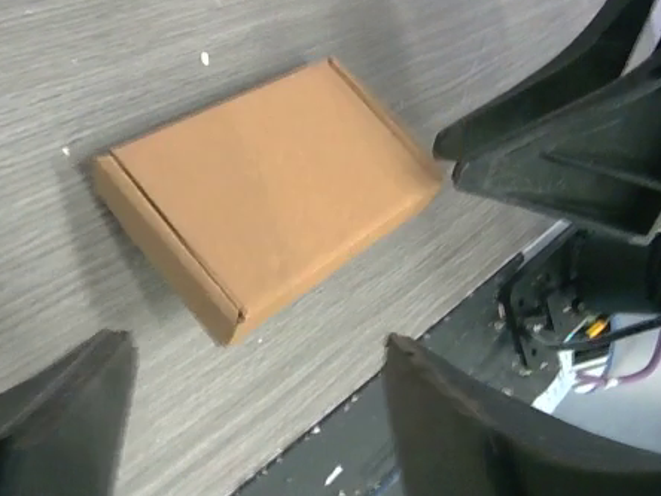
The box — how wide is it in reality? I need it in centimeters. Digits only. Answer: 8.5
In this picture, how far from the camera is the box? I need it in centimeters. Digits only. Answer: 23.0
